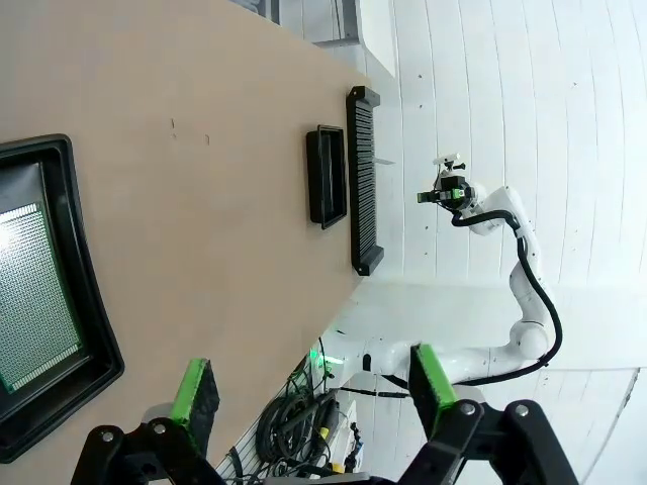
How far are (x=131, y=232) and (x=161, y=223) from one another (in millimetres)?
38

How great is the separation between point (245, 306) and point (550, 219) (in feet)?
6.254

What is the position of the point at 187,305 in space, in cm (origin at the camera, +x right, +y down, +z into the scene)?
(-14.4, 6.2, 36.8)

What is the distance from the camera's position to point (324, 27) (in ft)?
6.516

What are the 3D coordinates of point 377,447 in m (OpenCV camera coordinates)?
(0.416, 1.531, 2.503)

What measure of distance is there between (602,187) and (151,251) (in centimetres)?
219.0

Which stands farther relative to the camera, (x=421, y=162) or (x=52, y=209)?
(x=421, y=162)

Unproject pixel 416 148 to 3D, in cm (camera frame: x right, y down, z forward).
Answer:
(52.1, -56.0, 196.4)

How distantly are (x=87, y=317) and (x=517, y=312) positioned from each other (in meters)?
2.157

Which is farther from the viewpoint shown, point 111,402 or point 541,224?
point 541,224

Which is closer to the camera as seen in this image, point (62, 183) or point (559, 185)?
point (62, 183)

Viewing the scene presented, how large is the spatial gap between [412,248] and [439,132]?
0.681 meters

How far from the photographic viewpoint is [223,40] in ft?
1.269

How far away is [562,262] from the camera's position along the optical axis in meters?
1.788

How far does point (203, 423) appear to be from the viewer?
0.109 metres

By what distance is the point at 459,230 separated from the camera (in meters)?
1.979

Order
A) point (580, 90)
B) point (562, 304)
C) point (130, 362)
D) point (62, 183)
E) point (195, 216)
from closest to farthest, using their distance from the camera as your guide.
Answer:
point (62, 183) → point (130, 362) → point (195, 216) → point (580, 90) → point (562, 304)

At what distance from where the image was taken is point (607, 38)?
1.378 metres

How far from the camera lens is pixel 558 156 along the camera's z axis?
1687 millimetres

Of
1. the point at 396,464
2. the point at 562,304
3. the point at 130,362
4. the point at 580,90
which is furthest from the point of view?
the point at 396,464

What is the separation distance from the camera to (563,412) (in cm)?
191.5

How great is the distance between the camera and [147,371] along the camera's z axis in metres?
0.311

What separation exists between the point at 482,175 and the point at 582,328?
111.4 centimetres
